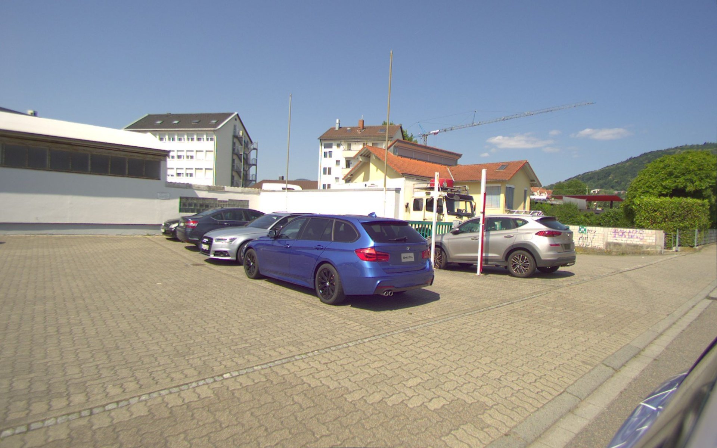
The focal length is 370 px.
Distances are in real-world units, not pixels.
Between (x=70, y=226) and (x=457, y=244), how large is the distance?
563 inches

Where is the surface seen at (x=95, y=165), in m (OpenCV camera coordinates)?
(-10.21, -2.05, 14.66)

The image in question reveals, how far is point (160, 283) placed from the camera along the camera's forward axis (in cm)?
698

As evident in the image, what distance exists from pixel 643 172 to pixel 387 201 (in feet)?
74.6

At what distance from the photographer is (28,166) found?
13.4 meters

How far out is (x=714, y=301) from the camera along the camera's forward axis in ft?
23.8

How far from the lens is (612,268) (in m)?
11.1

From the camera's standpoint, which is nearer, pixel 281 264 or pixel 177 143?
pixel 281 264

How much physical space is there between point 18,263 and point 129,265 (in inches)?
84.4

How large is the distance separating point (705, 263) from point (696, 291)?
7.60m

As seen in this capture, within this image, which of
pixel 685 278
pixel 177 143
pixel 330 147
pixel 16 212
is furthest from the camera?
pixel 177 143

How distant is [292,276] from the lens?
22.3ft

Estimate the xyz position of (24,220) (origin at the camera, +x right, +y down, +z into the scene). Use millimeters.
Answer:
(-11830, 25, 13331)

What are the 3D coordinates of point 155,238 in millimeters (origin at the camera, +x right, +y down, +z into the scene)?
(-8081, 716, 15146)

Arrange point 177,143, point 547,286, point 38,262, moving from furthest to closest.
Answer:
point 177,143, point 38,262, point 547,286

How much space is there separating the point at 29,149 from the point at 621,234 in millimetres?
26384

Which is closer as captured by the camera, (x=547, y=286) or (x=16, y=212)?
(x=547, y=286)

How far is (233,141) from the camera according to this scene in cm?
7122

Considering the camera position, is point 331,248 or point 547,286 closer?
point 331,248

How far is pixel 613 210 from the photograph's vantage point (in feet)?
123

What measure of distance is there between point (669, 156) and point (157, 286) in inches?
1209

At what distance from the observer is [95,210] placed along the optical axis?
14.7 meters

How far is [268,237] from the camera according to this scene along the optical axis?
7546 mm
